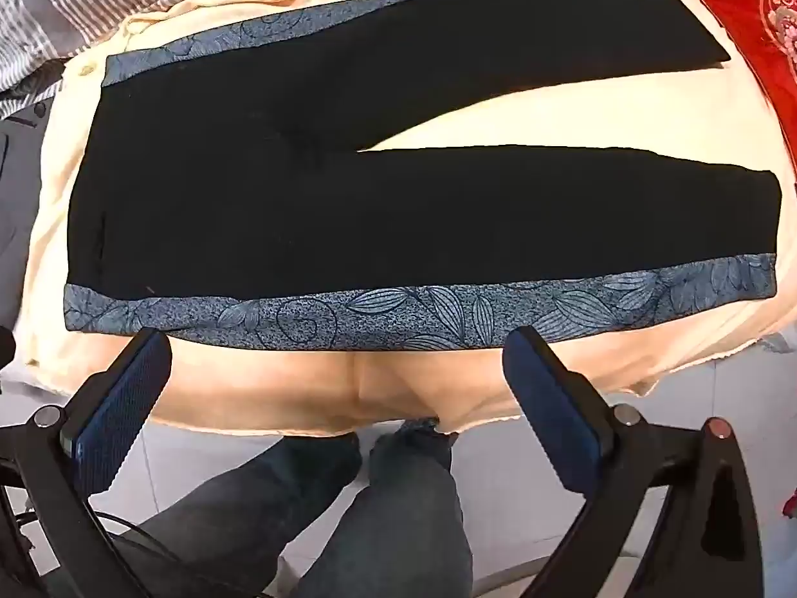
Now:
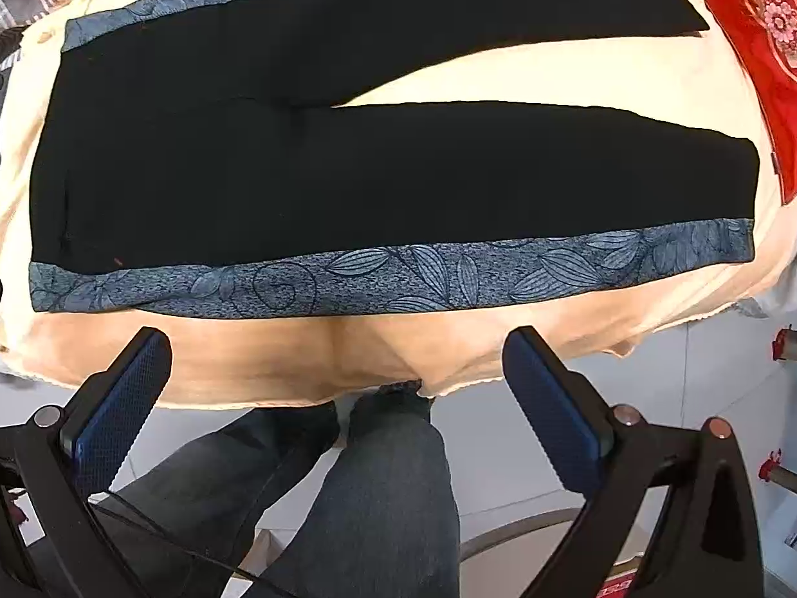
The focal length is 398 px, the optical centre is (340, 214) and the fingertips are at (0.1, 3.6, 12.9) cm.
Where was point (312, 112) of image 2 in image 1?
[336, 155]
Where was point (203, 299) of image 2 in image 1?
[229, 329]
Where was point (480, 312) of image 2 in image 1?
[494, 352]
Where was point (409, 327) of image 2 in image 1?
[426, 365]
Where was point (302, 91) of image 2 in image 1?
[328, 134]
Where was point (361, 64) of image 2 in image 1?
[386, 107]
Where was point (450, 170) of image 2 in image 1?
[469, 214]
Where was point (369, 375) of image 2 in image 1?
[386, 409]
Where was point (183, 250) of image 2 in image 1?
[211, 283]
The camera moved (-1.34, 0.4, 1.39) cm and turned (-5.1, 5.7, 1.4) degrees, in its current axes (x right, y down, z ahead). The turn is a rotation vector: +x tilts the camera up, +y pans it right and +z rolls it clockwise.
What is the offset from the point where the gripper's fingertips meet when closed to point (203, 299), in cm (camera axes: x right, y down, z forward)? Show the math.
Same point in image 1: (229, 329)
Lens distortion: too large to triangulate
Estimated depth: about 29.8 cm
Right of the camera: about -10.8 cm
Down from the camera: about 6.7 cm
Offset = (right, down, depth) - fingertips = (-10.8, 6.7, 29.8) - (0.1, 3.6, 12.9) = (-10.9, 3.1, 16.9) cm
Between the fingers? no
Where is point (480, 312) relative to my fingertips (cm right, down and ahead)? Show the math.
Same point in image 1: (494, 352)
Lens distortion: too large to triangulate
Estimated depth: about 29.3 cm
Right of the camera: about 11.0 cm
Down from the camera: about 7.7 cm
Offset = (right, down, depth) - fingertips = (11.0, 7.7, 29.3) - (0.1, 3.6, 12.9) = (10.9, 4.1, 16.4) cm
Between the fingers? no
